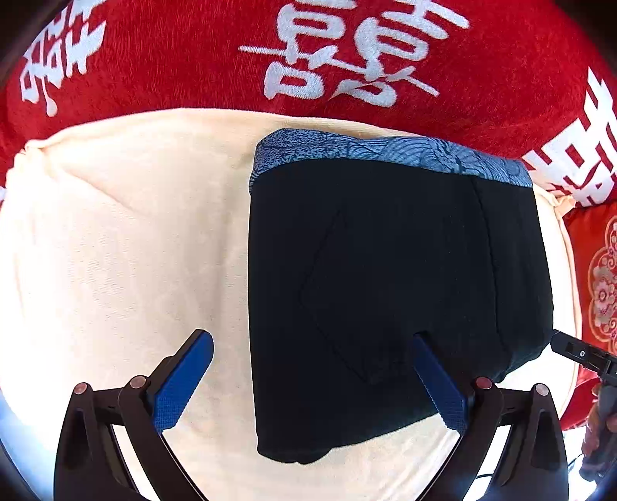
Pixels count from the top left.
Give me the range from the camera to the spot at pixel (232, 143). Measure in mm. 227
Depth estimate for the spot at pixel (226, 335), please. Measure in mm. 193
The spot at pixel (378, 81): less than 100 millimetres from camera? Nope.
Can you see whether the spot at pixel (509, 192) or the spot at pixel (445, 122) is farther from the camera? spot at pixel (445, 122)
